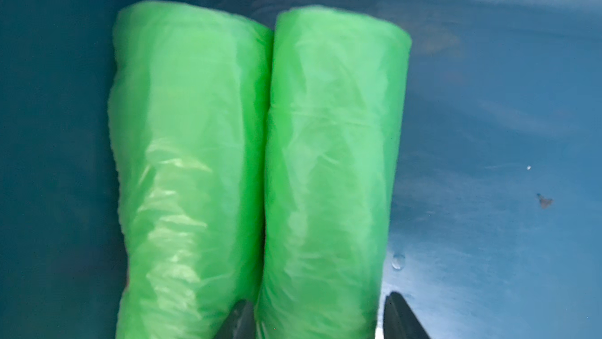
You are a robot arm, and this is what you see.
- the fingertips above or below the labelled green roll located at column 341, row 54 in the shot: Below
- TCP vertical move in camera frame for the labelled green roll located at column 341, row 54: Up
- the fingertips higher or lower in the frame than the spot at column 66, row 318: Higher
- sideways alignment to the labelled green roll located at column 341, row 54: 0.7 cm right
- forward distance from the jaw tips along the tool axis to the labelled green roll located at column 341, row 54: 1.2 cm
